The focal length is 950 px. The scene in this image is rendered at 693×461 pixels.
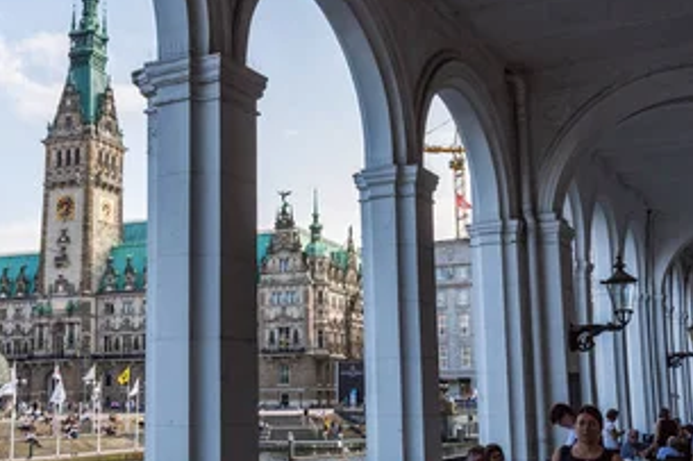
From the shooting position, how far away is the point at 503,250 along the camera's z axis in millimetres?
11266

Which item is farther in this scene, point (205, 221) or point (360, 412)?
point (360, 412)

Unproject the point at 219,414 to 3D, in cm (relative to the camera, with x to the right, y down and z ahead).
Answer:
(-76, 109, 558)

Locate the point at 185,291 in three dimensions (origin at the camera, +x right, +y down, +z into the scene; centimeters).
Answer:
(-98, 37, 568)

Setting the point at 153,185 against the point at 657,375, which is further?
the point at 657,375

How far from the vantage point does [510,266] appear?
11199 millimetres

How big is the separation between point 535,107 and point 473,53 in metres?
1.58

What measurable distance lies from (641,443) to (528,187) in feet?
17.5

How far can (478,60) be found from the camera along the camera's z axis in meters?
10.8

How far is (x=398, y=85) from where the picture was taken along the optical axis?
8.66 m

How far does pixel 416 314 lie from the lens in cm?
874

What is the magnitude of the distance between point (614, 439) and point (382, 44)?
580cm

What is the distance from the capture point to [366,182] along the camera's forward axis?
8.82 m

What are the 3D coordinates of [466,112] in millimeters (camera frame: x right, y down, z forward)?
(1340, -1325, 10759)

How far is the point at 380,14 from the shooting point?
27.2ft

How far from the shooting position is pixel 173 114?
589cm

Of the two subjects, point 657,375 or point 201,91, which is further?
point 657,375

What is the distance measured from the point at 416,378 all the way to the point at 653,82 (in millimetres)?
5197

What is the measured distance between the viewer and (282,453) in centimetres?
4898

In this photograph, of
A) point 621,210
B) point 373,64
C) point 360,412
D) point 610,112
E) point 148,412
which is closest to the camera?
point 148,412

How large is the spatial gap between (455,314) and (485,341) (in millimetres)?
51727

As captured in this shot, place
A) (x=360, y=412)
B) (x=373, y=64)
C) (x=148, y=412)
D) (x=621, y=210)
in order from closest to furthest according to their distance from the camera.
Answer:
(x=148, y=412)
(x=373, y=64)
(x=621, y=210)
(x=360, y=412)

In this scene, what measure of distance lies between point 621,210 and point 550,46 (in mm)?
7466
